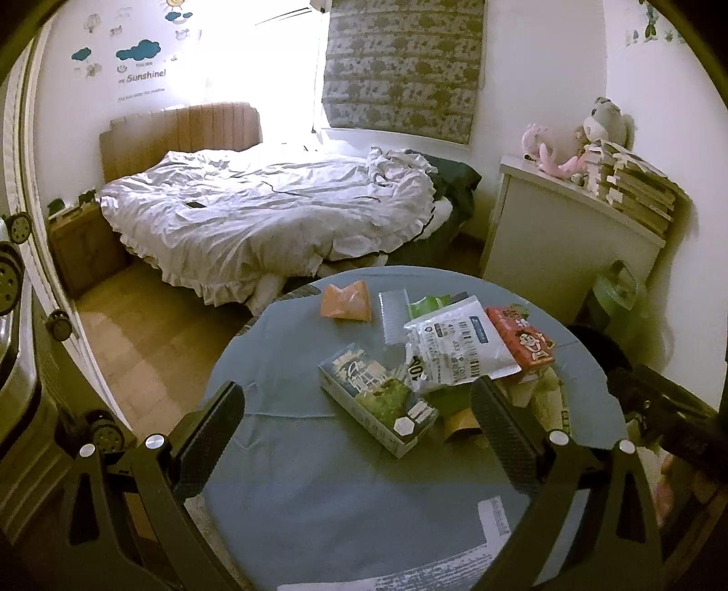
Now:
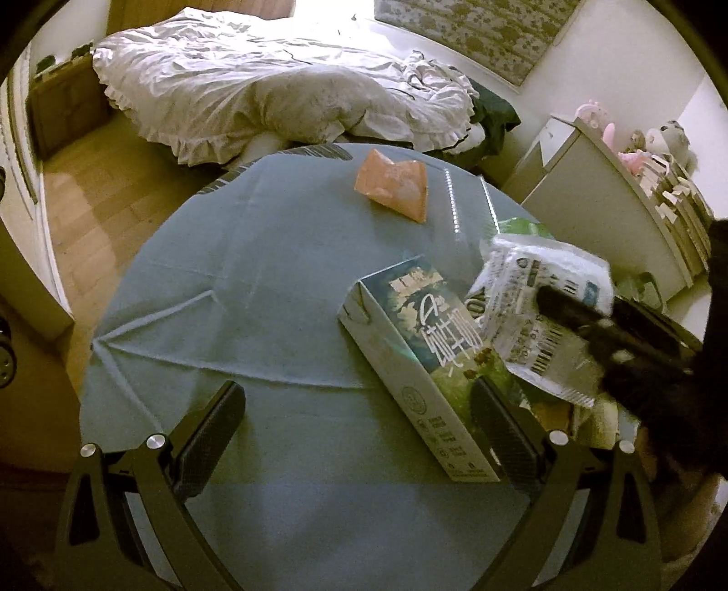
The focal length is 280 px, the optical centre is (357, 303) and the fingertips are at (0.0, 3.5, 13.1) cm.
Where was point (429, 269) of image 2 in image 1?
[356, 349]
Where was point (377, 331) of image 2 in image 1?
[334, 386]
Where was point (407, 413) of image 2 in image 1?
[360, 423]
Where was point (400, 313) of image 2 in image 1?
[337, 374]
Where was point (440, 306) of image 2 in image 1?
[360, 366]
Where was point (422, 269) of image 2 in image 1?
[351, 350]
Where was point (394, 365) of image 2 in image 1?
[343, 399]
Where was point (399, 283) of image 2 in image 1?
[337, 360]
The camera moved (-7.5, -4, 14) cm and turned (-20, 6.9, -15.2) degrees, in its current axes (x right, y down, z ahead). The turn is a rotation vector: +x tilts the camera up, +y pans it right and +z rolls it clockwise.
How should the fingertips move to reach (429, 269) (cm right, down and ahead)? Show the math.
Same point in image 1: (356, 349)
Lens distortion: small
With the camera's turn undone = (356, 349) rotated by (20, -6.9, 15.2) degrees = (323, 245)
Parallax in x = 323 - 429 = -106 px
Pixels from centre = 323 - 357 = -34 px
Depth = (focal length × move right - pixels from centre × move ahead) / parallax = (280 × (-7.5) - (-34) × 14) / (-106) = (-2100 - (-476)) / (-106) = -1624 / (-106) = 15.3 cm
Right of the camera = (x - centre x) × depth / focal length = (429 - 357) × 15.3 / 280 = 3.9 cm
Down from the camera = (y - centre y) × depth / focal length = (269 - 303) × 15.3 / 280 = -1.9 cm
Offset = (right, down, depth) - fingertips = (3.9, -1.9, 15.3) - (0.0, 3.5, 13.1) = (3.9, -5.4, 2.2) cm
Would the fingertips close on that exact spot? no
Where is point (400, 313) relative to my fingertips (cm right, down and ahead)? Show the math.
Same point in image 1: (337, 374)
Lens distortion: small
With the camera's turn undone = (337, 374) rotated by (20, -6.9, 15.2) degrees = (299, 264)
Parallax in x = 299 - 400 = -101 px
Pixels from centre = 299 - 357 = -58 px
Depth = (focal length × move right - pixels from centre × move ahead) / parallax = (280 × (-7.5) - (-58) × 14) / (-101) = (-2100 - (-812)) / (-101) = -1288 / (-101) = 12.8 cm
Right of the camera = (x - centre x) × depth / focal length = (400 - 357) × 12.8 / 280 = 2.0 cm
Down from the camera = (y - centre y) × depth / focal length = (313 - 303) × 12.8 / 280 = 0.5 cm
Offset = (right, down, depth) - fingertips = (2.0, 0.5, 12.8) - (0.0, 3.5, 13.1) = (2.0, -3.0, -0.3) cm
Would the fingertips close on that exact spot? no
